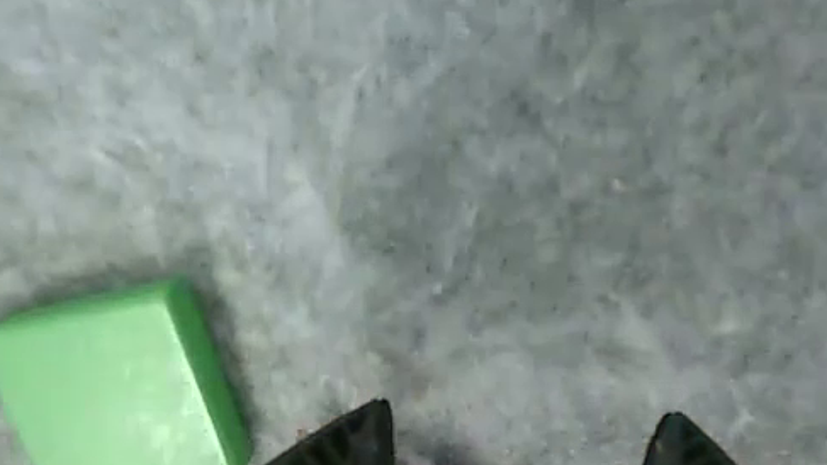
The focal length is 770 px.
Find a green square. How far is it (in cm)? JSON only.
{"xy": [111, 387], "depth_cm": 13.1}
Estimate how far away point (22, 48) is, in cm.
12.2
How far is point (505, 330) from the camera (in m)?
0.130
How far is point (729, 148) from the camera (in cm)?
11.8
